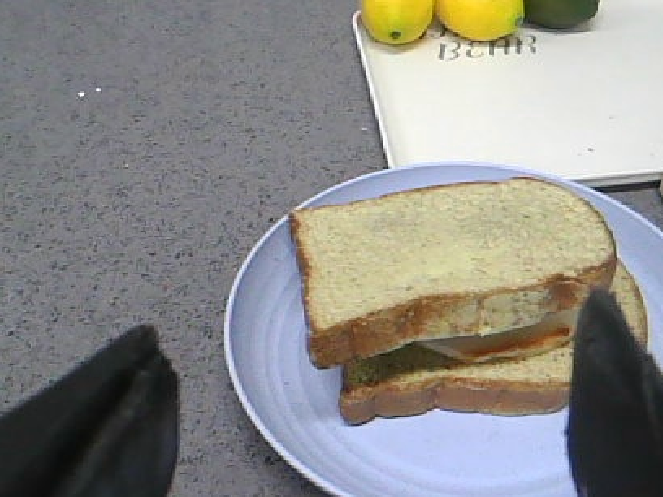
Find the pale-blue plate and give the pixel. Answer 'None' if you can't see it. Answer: (356, 449)
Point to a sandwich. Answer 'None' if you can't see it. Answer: (455, 293)
